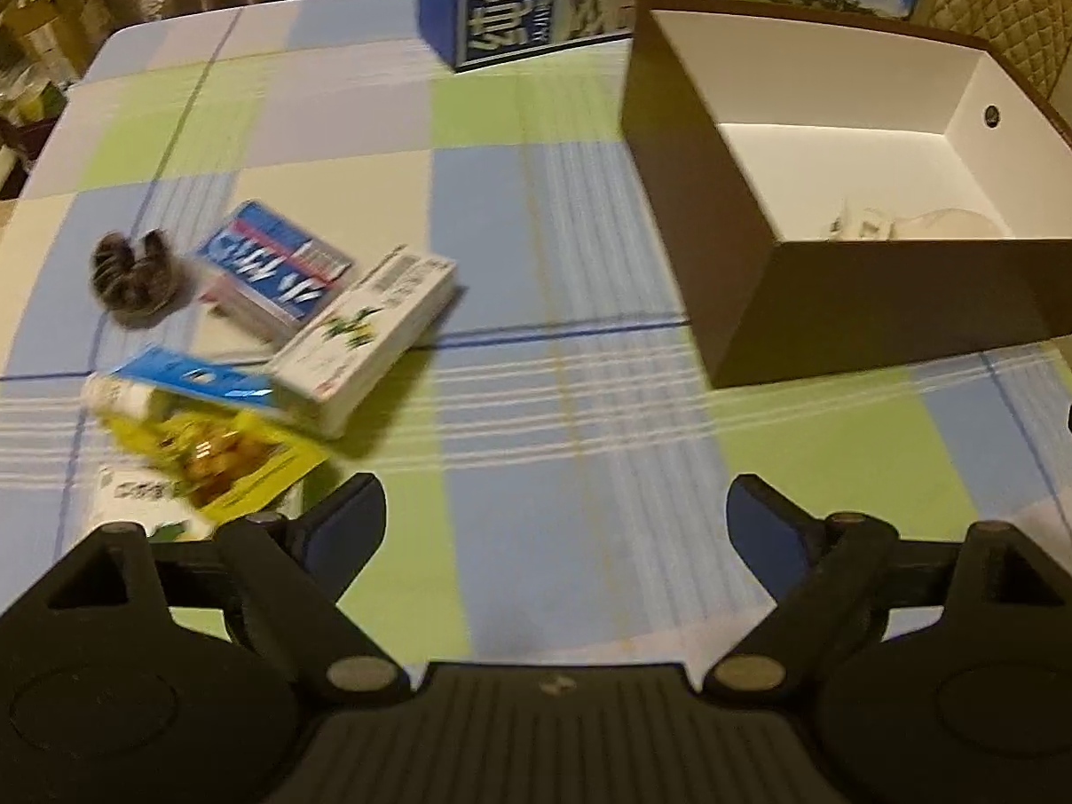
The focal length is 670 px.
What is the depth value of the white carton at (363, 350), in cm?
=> ~30.6 cm
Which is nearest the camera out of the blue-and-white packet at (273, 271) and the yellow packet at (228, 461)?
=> the yellow packet
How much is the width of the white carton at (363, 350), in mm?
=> ~44 mm
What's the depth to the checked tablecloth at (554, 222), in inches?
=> ~17.1 in
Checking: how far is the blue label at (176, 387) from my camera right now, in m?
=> ~0.308 m
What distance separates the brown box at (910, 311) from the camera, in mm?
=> ~334 mm
